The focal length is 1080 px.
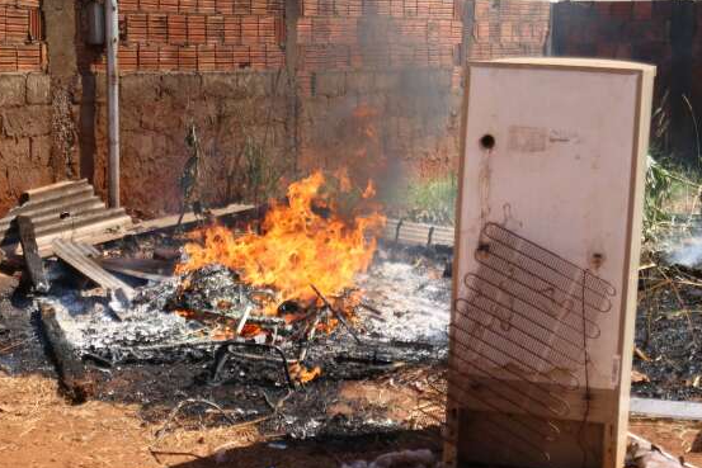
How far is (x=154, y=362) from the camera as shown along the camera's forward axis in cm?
707

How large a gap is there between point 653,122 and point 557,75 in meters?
10.8

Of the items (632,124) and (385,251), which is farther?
(385,251)

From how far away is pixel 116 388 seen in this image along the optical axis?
6.56 m

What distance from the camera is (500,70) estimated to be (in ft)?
15.6

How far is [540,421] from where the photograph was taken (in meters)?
4.99

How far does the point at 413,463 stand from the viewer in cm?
533

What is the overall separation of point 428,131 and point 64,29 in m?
5.61

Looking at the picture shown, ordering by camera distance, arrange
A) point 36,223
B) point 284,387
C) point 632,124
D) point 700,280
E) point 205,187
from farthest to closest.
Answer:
1. point 205,187
2. point 36,223
3. point 700,280
4. point 284,387
5. point 632,124

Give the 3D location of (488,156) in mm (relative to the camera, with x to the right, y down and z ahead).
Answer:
(616, -348, 4827)

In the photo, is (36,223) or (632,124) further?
(36,223)

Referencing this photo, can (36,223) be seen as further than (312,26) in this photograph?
No

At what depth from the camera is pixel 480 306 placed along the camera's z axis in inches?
193

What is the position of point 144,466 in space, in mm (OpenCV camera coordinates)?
(-1039, 1167, 5406)

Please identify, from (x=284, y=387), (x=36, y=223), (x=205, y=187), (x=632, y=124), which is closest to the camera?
(x=632, y=124)

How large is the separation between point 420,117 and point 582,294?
30.9 ft

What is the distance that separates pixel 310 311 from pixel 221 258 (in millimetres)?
1473

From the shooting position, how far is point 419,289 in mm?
9300

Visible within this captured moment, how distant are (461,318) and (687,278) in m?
3.57

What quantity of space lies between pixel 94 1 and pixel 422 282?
402 centimetres

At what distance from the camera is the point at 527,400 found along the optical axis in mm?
4910

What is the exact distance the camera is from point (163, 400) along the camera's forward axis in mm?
6335

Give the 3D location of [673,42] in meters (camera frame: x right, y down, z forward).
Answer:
(4.52, -2.68, 15.03)
